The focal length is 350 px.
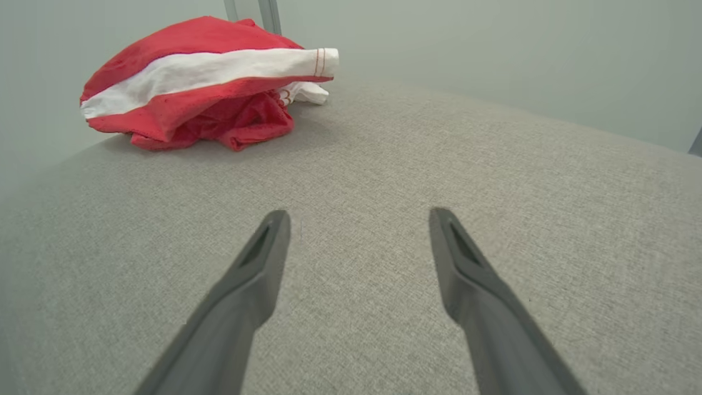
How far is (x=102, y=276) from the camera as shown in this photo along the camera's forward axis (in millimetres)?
244

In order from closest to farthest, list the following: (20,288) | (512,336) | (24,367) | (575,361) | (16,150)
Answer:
(512,336)
(575,361)
(24,367)
(20,288)
(16,150)

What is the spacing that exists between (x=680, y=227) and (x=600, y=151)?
10.3cm

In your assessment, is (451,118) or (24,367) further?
(451,118)

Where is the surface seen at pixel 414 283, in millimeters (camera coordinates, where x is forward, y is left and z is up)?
(207, -37, -50)

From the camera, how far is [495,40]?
0.646 metres

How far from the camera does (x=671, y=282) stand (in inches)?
7.60

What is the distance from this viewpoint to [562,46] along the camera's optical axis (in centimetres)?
58.1

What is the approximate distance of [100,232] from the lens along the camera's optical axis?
27.8cm

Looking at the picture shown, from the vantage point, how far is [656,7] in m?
0.480

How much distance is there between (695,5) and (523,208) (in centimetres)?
47.9

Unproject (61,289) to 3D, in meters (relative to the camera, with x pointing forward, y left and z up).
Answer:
(0.245, 0.207, -0.066)

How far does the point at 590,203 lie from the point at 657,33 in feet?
1.439

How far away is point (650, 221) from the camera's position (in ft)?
0.759

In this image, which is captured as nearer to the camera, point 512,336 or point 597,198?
point 512,336

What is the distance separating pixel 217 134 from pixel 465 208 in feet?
0.830

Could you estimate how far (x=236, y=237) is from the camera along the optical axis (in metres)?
0.252

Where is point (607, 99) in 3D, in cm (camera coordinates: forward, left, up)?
(57.6, -42.3, 16.1)

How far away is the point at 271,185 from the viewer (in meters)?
0.294

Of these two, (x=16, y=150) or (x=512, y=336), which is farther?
(x=16, y=150)

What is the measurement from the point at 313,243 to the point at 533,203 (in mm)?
158

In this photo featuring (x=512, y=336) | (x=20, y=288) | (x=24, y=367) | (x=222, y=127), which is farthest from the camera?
(x=222, y=127)

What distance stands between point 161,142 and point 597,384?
38.4cm
